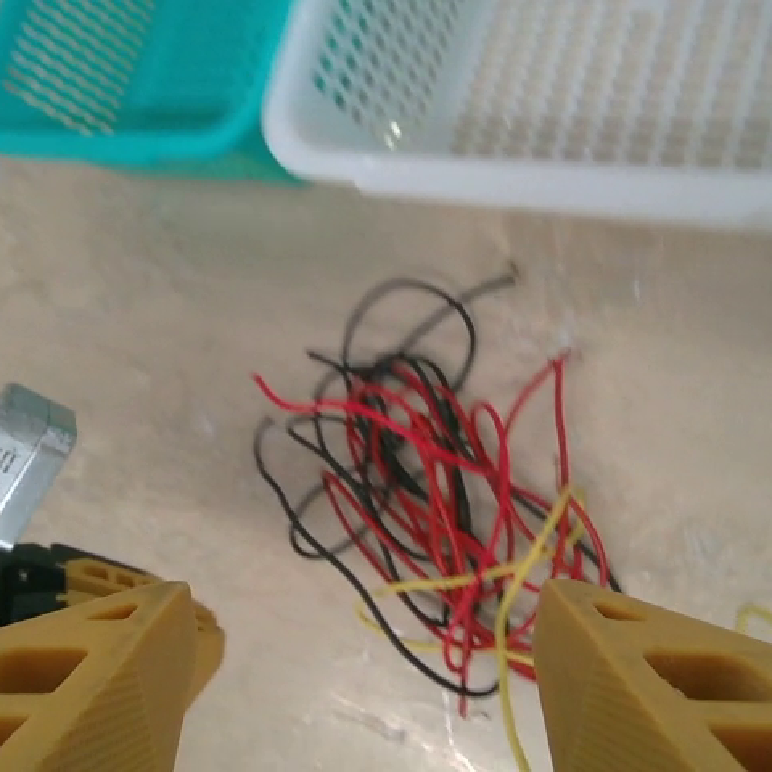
**Question:** gripper cam: up or down to line up with the white basket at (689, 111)?
**Answer:** Up.

**Question:** Along the approach direction, how far is the white basket past the fingertips?
**Answer:** The white basket: 261 millimetres.

**Question:** can u tell if the white basket is left or right of gripper
**Answer:** The white basket? right.

